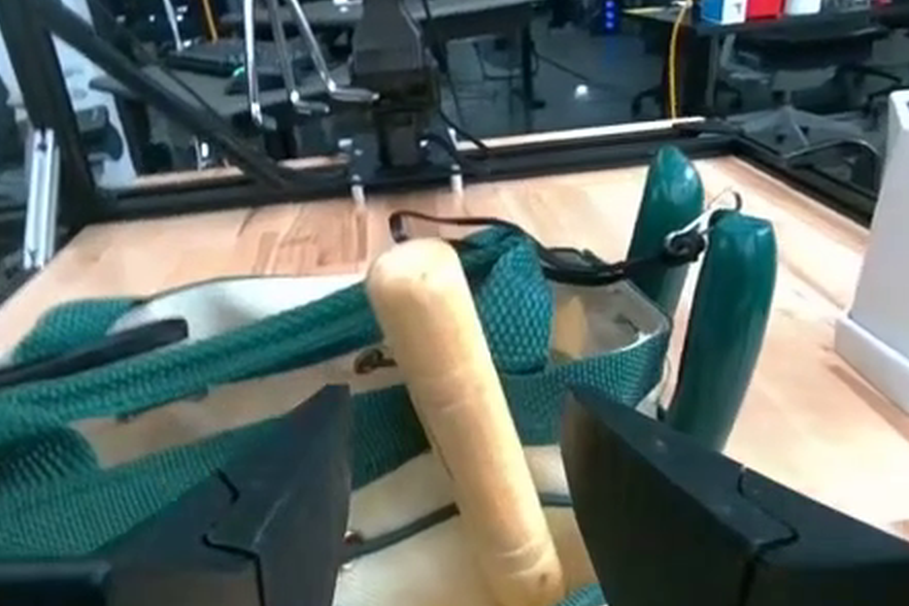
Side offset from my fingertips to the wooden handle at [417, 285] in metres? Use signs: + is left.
0.008
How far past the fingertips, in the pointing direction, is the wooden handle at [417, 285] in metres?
0.009
